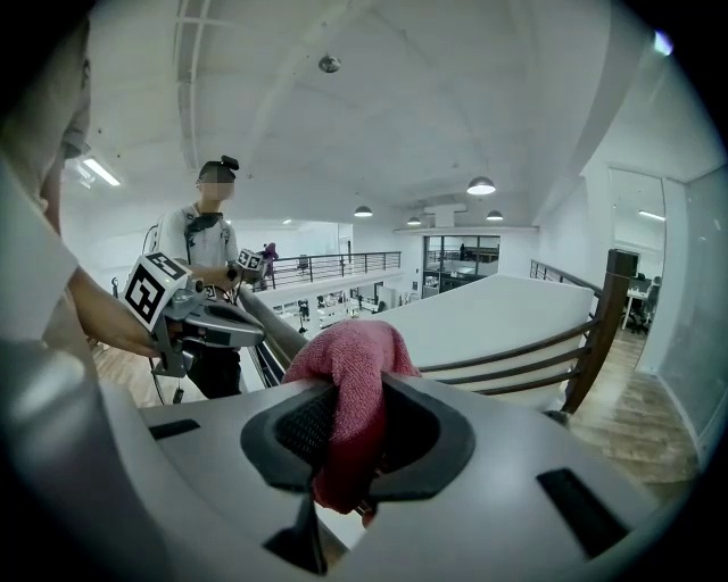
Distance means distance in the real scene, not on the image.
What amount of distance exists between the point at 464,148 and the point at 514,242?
487.5cm

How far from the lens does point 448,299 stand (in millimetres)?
1626

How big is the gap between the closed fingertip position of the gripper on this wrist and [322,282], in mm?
6575

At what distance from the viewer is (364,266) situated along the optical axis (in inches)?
335.01

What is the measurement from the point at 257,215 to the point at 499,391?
20.862ft

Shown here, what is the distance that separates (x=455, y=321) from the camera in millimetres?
1590

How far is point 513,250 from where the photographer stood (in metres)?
5.809

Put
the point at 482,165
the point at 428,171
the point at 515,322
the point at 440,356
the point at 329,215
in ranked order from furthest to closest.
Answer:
the point at 329,215
the point at 428,171
the point at 482,165
the point at 440,356
the point at 515,322

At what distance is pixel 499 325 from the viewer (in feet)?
4.152

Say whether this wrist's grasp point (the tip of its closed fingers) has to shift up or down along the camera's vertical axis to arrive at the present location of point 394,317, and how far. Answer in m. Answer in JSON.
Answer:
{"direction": "down", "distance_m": 0.308}

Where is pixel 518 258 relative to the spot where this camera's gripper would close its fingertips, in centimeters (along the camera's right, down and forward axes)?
(666.0, -136.3, 559.5)

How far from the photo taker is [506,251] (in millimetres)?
6042

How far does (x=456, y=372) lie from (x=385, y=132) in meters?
4.816

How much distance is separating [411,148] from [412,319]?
14.637ft

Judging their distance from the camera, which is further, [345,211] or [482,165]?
[345,211]

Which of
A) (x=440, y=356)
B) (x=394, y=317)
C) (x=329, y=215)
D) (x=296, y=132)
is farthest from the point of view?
(x=329, y=215)

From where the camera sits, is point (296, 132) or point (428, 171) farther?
point (428, 171)

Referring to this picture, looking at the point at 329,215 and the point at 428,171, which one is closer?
the point at 428,171

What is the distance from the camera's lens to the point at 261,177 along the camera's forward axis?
3.970m

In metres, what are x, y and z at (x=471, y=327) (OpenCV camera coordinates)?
(1.075, 0.364, 1.470)

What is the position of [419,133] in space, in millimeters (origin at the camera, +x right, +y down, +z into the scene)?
(1395, -3627, 3093)

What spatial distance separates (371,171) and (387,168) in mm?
509

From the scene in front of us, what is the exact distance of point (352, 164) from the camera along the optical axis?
4494mm

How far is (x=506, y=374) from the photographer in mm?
1204

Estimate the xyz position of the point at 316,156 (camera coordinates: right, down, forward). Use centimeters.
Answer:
(-113.8, -362.1, 395.1)

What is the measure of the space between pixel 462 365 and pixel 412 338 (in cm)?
65.3

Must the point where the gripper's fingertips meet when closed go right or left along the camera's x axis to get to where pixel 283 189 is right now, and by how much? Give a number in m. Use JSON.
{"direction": "left", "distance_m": 2.270}
